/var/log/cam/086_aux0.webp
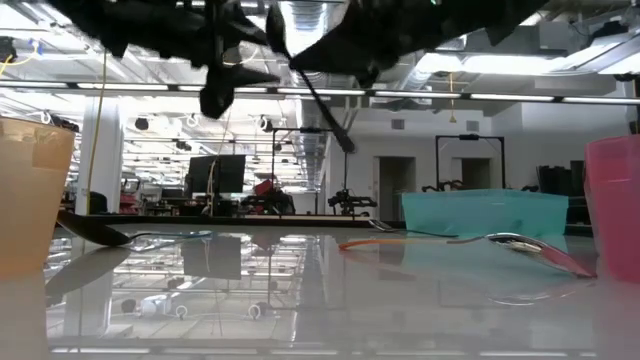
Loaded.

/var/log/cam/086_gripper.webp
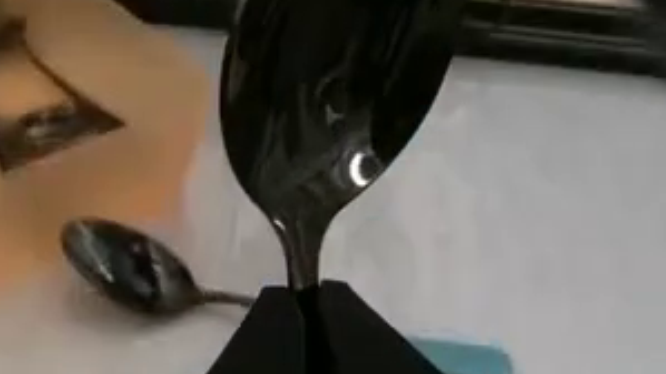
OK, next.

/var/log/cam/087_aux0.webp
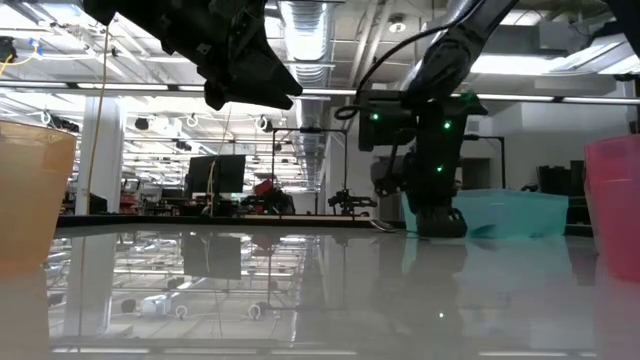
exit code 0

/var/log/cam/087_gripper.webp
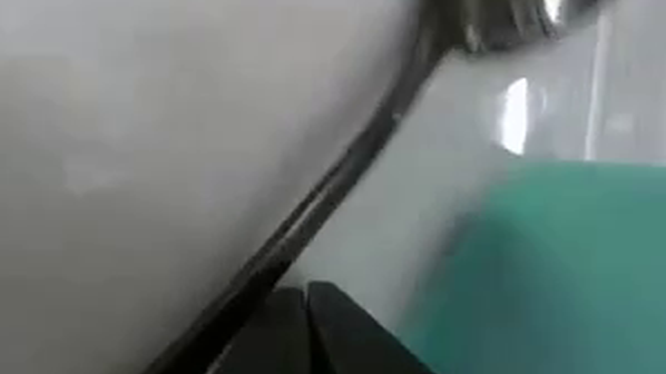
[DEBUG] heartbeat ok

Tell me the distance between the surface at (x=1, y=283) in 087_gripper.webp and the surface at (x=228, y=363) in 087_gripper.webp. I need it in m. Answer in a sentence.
My estimate is 0.025 metres.
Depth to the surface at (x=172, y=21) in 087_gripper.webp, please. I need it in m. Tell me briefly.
Approximately 0.074 metres.
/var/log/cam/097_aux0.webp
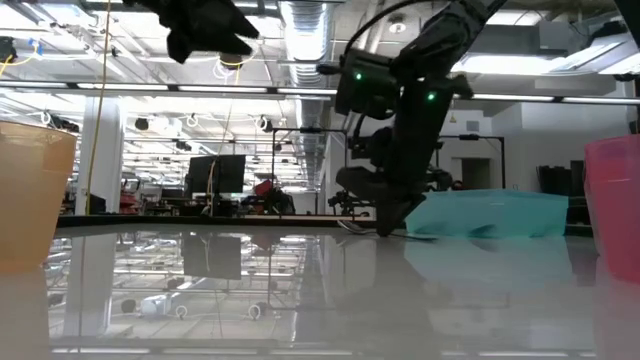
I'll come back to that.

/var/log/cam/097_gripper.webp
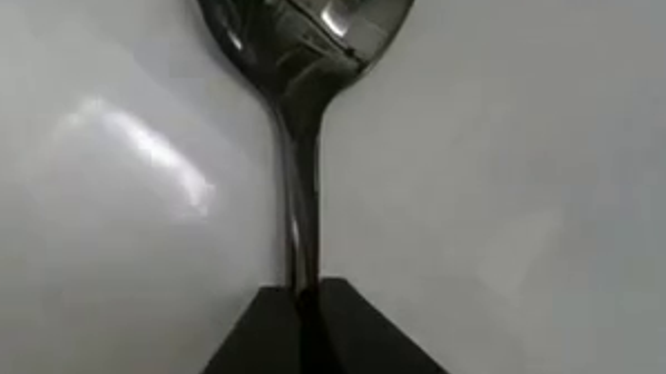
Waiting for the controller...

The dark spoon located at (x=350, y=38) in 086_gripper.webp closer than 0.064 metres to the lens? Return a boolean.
False
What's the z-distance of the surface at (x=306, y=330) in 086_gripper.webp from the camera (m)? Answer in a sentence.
The camera is 0.090 metres from the surface at (x=306, y=330) in 086_gripper.webp.
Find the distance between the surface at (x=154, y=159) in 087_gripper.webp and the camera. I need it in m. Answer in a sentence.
That's 0.077 metres.
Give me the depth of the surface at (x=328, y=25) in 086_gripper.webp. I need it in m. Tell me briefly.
About 0.107 metres.
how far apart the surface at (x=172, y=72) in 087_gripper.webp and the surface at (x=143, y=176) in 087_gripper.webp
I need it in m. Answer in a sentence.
I'd say 0.012 metres.
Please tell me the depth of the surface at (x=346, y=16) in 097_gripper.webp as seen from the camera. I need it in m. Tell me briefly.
Close to 0.097 metres.
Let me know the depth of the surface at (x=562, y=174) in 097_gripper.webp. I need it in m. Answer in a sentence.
I'd say 0.104 metres.
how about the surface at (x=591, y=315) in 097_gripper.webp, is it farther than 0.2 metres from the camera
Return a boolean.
False
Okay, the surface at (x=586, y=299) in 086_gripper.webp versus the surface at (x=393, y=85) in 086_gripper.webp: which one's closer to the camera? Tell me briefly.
Looks like the surface at (x=393, y=85) in 086_gripper.webp.
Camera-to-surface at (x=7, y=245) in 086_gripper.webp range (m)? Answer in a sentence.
I'd say 0.313 metres.
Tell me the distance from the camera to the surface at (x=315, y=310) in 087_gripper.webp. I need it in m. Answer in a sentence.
I'd say 0.095 metres.
